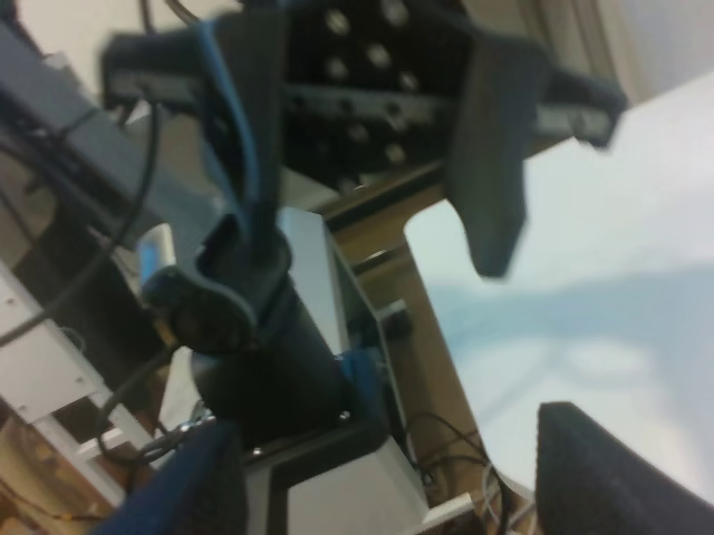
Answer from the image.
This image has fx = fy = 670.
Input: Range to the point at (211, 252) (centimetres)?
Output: 39.7 cm.
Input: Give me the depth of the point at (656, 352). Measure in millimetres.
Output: 438 mm.
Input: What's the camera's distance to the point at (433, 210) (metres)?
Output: 0.744 m.
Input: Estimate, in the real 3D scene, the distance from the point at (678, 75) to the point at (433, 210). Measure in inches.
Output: 29.2 in.
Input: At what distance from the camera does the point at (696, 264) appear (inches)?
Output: 19.4 in.
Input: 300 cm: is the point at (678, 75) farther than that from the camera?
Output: No.
